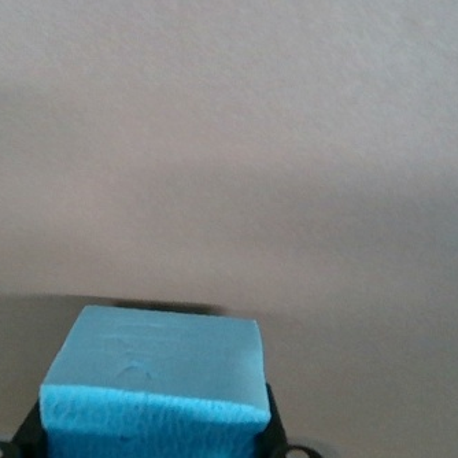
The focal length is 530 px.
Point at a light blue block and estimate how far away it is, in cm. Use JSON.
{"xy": [155, 407], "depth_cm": 12.7}
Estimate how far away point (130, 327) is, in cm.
16.2
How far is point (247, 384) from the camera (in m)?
0.136
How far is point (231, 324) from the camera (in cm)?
17.3
